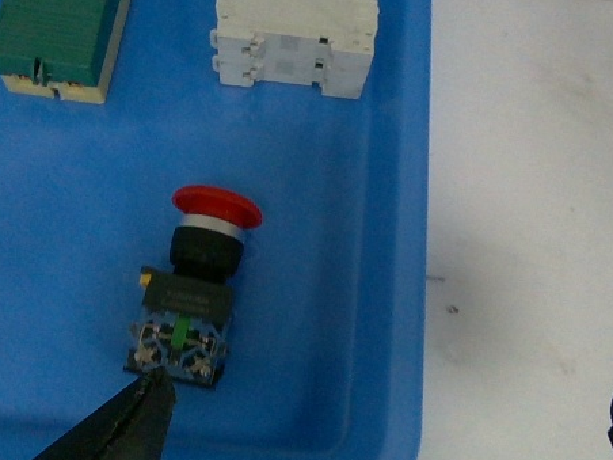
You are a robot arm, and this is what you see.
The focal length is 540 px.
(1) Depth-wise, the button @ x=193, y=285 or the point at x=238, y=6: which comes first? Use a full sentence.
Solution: When the button @ x=193, y=285 and the point at x=238, y=6 are compared by distance to the camera, the closer is the button @ x=193, y=285.
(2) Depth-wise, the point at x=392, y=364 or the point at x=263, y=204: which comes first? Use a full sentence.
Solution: When the point at x=392, y=364 and the point at x=263, y=204 are compared by distance to the camera, the closer is the point at x=392, y=364.
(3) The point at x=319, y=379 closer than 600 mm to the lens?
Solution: Yes
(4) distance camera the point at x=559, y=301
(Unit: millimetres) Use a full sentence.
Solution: The distance between the lens and the point at x=559, y=301 is 260 mm.
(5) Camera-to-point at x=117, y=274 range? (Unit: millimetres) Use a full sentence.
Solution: In camera coordinates, the point at x=117, y=274 has a depth of 234 mm.
